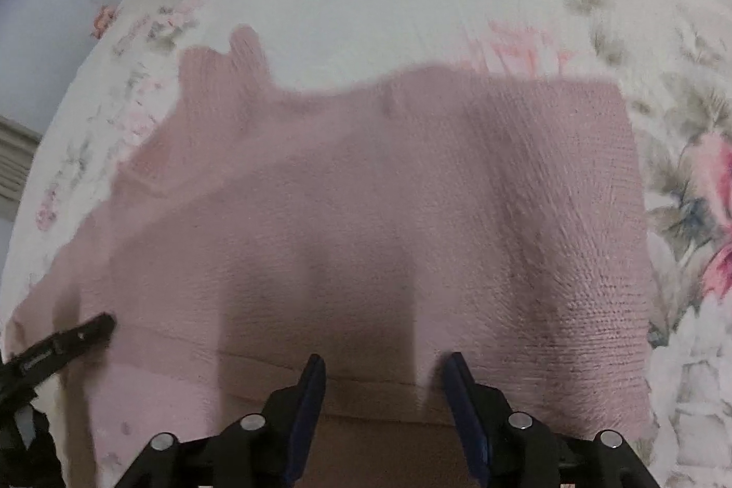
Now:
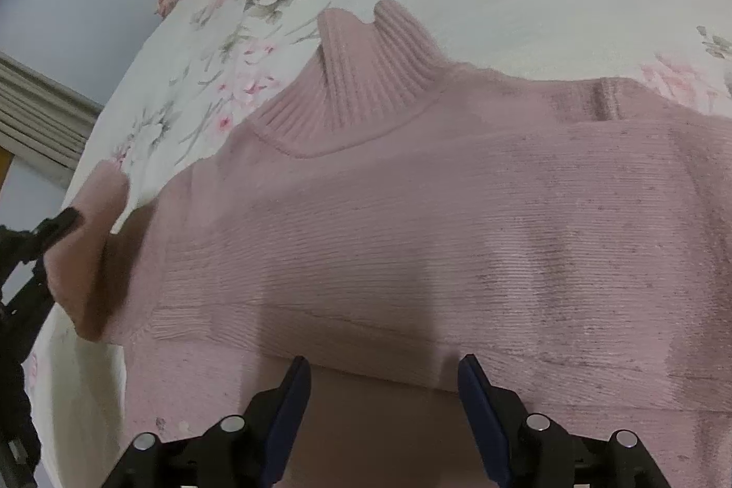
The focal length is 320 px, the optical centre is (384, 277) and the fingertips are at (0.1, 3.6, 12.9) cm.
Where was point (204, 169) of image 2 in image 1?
[100, 212]
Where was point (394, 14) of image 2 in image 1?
[241, 44]
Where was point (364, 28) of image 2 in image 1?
[220, 60]
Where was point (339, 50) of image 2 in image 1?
[191, 89]
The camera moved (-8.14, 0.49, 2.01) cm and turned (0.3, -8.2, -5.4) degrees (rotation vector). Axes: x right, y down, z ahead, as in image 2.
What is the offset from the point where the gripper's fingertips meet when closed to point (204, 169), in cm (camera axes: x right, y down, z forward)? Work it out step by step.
Same point in image 1: (100, 212)
Lens distortion: too large to triangulate
Depth by eye ≈ 23.7 cm
Right of the camera ≈ -15.8 cm
Down from the camera ≈ -9.4 cm
From the fingertips = (right, down, depth) - fingertips = (-15.8, -9.4, 23.7) - (0.1, 3.6, 12.9) = (-15.9, -13.0, 10.8) cm
Would closing now pinch that exact spot? no
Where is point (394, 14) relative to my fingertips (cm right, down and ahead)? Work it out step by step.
Same point in image 1: (241, 44)
Lens distortion: too large to triangulate
Depth by eye ≈ 19.6 cm
Right of the camera ≈ 0.8 cm
Down from the camera ≈ -21.5 cm
From the fingertips = (right, down, depth) - fingertips = (0.8, -21.5, 19.6) - (0.1, 3.6, 12.9) = (0.7, -25.1, 6.7) cm
Would closing now pinch that exact spot? no
